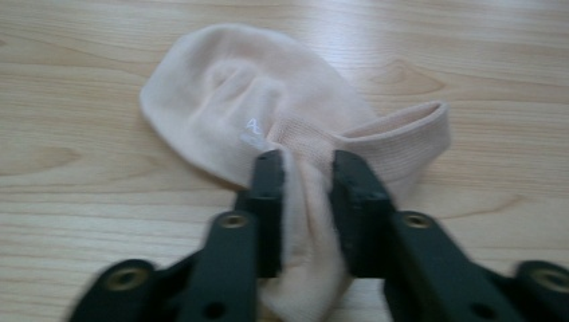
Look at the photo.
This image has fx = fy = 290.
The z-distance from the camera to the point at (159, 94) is 0.11 m.
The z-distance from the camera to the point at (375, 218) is 0.07 m.
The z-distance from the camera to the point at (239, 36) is 0.13 m.
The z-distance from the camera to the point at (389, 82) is 0.15 m.
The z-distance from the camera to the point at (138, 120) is 0.13 m.
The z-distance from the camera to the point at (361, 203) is 0.07 m.
